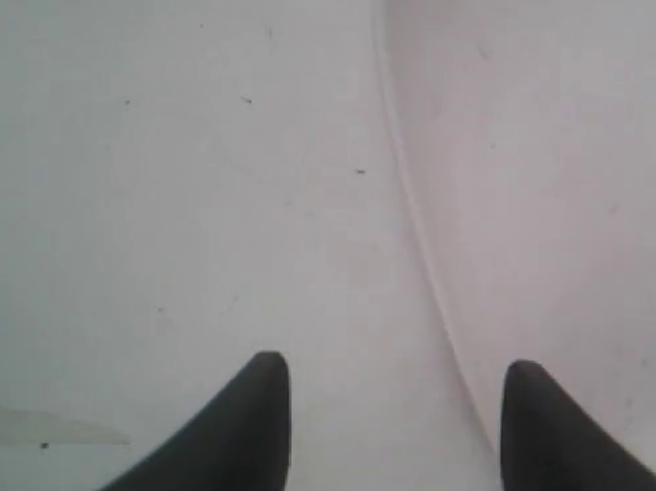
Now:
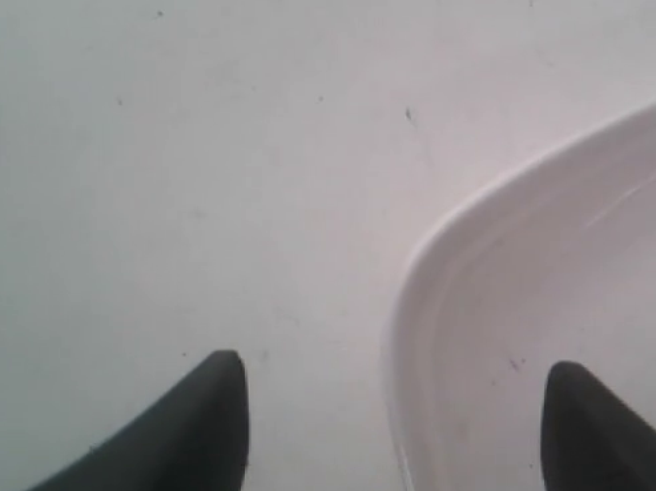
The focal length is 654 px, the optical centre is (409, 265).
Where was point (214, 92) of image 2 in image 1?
out of view
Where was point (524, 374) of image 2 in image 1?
[485, 77]
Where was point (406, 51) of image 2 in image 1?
out of view
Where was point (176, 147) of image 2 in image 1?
out of view
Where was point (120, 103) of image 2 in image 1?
out of view
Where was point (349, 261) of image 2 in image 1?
out of view
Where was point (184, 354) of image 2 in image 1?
[195, 36]
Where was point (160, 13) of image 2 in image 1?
out of view
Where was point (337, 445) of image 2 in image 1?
[328, 126]
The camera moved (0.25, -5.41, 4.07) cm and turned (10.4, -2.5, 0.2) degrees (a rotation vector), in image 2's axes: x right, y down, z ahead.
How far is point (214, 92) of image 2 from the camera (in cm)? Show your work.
Match in image 1: out of view, so can't triangulate
Depth: about 16.9 cm
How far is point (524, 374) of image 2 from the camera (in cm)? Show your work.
Match in image 1: (485, 77)
Lens distortion: small
With the camera's turn undone = (485, 77) rotated by (-10.4, 2.5, -0.2) degrees = (511, 199)
Disparity in y = 199 - 374 = -175 px
Pixels from centre = 199 - 265 = -66 px
Depth = (focal length * move down - pixels from centre * move ahead) / disparity = (654 * (-5.41) - (-66) * 4.07) / (-175) = (-3538.14 - (-268.62)) / (-175) = -3269.52 / (-175) = 18.7 cm
